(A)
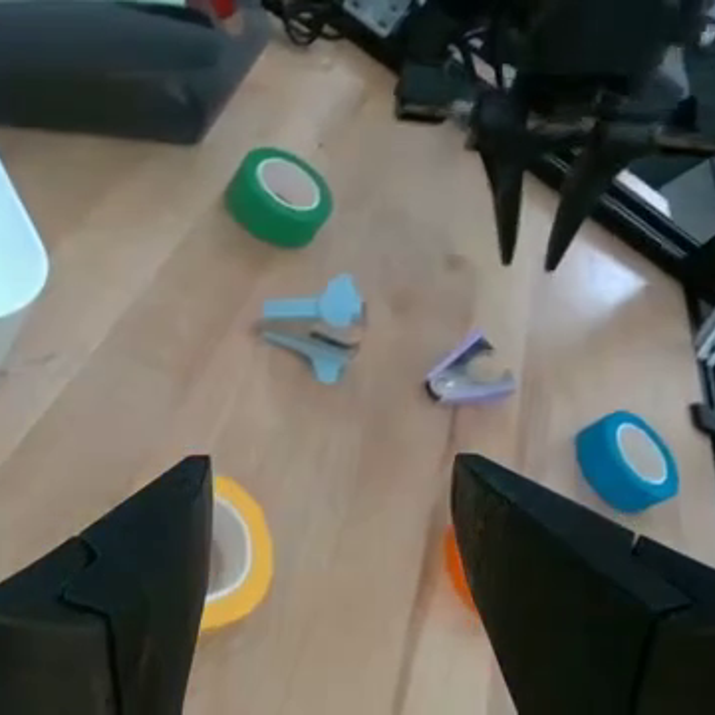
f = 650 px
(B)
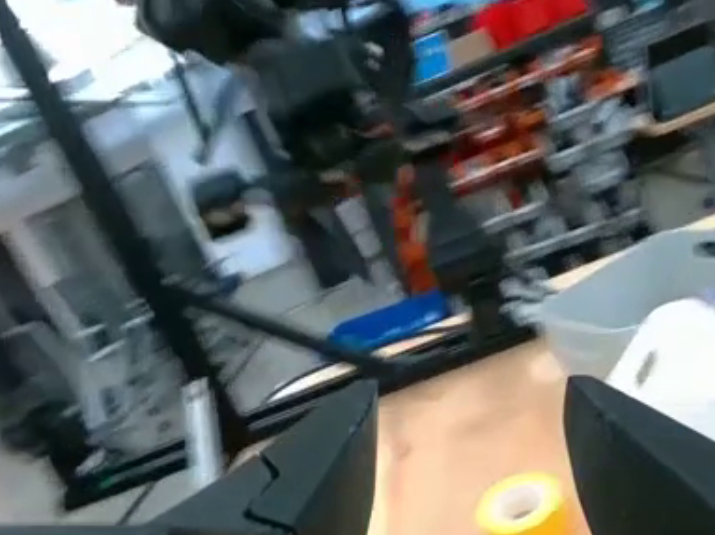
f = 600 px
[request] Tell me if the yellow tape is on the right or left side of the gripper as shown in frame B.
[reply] right
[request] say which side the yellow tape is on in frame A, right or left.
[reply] left
